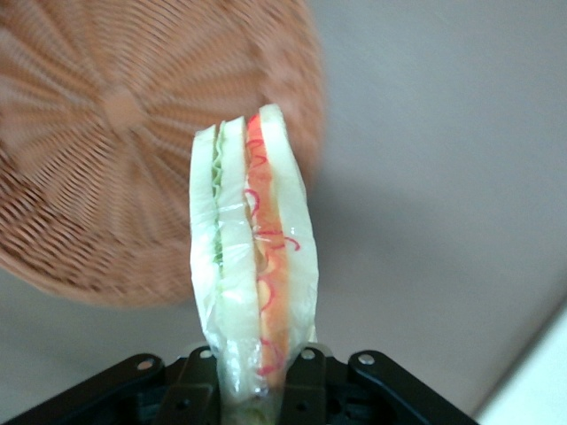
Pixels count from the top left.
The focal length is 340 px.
[request] Is the sandwich at (x=252, y=266) less than 6.6 cm out from the lens? (Y/N)
[reply] N
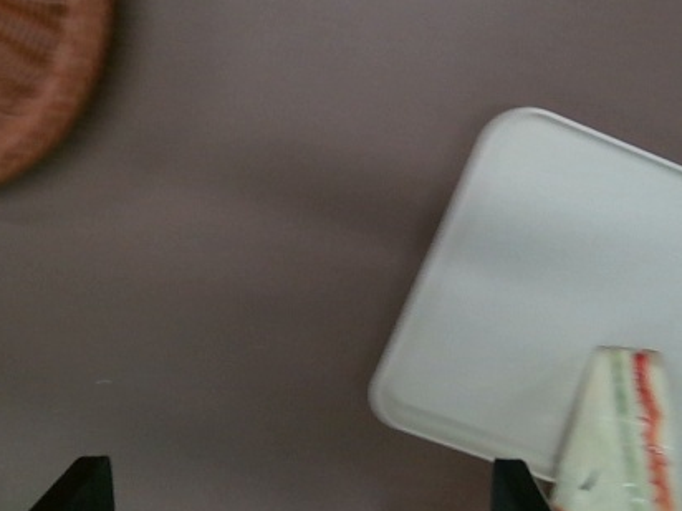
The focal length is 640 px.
[request] Is the tray at (x=649, y=301) less than 70 cm out from the lens? (Y/N)
[reply] Y
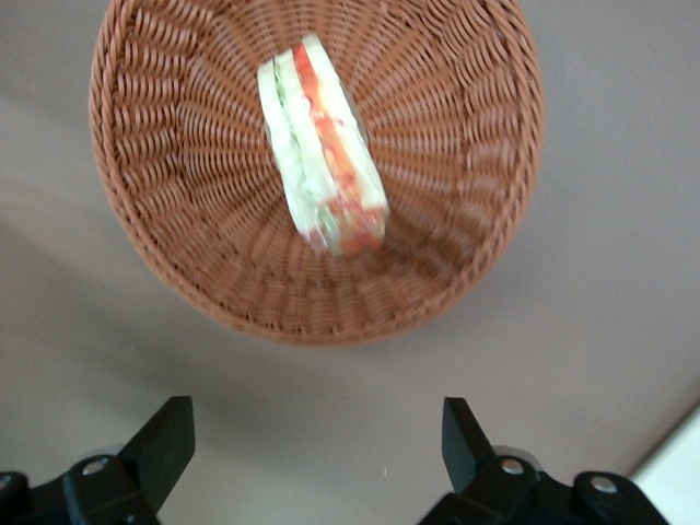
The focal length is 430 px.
[request] Is the round reddish-brown basket at (x=218, y=284) less than 20 cm out from the lens? (Y/N)
[reply] N
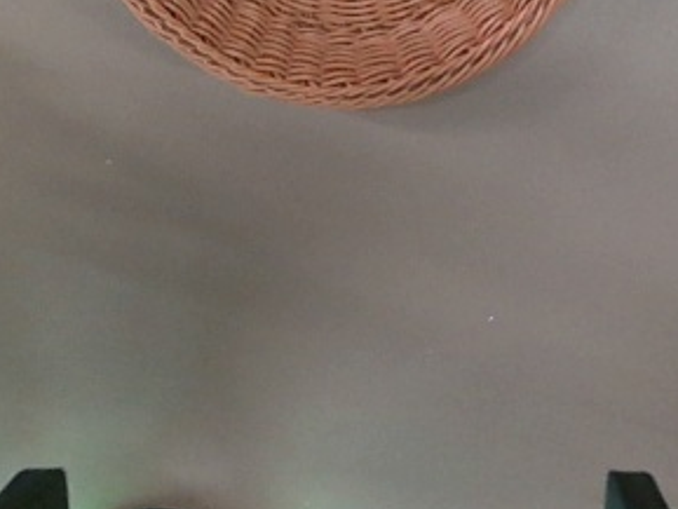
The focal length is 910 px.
[request] Is the spot at pixel (x=472, y=439) less than 100 cm out from the lens? (Y/N)
[reply] Y
